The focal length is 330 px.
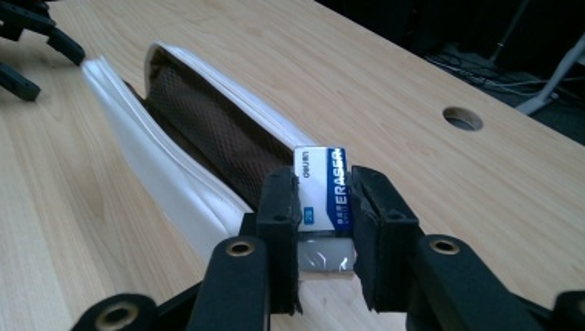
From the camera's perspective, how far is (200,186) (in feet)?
0.54

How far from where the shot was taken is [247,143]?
0.23m

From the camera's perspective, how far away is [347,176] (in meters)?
0.10

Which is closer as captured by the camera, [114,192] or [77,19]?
[114,192]

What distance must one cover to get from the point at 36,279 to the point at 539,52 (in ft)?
8.64

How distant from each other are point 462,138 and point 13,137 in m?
0.47

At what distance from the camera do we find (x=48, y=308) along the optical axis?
212 millimetres

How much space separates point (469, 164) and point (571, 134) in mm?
1794

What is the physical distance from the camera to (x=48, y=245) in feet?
0.80

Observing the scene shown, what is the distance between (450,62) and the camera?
6.791 ft

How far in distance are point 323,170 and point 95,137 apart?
30.2 cm

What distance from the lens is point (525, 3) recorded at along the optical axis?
1.87 meters

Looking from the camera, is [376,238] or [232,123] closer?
[376,238]

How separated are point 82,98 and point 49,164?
0.10m

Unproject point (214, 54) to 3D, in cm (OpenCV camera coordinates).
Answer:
(-10.8, -15.5, 46.7)

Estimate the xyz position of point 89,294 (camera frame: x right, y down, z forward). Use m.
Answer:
(-0.134, 0.086, 0.220)

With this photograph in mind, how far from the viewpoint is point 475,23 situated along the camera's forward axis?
2.10m

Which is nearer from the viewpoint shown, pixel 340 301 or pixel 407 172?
pixel 340 301

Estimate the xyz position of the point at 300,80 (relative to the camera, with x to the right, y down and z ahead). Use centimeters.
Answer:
(1.0, -11.1, 43.8)

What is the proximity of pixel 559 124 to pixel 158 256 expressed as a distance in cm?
210.1

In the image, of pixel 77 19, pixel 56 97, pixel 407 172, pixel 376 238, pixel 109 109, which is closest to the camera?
pixel 376 238

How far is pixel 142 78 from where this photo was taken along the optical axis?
40.8 cm

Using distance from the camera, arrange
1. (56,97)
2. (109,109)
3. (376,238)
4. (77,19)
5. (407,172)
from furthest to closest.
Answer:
1. (77,19)
2. (56,97)
3. (407,172)
4. (109,109)
5. (376,238)
